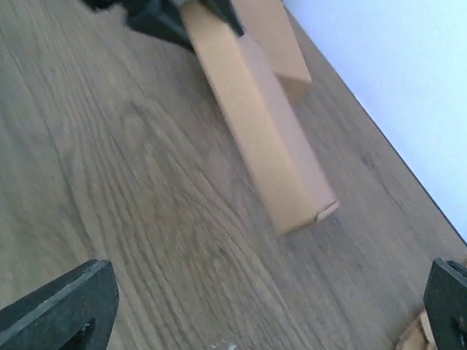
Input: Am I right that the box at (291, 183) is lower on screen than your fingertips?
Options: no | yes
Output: no
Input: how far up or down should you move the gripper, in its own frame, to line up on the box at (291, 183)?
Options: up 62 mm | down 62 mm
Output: down 62 mm
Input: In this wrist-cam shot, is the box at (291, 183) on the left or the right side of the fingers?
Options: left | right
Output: right
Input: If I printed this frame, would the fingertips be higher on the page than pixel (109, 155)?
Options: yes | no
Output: no
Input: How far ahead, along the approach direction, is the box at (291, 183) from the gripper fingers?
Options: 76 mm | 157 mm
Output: 157 mm
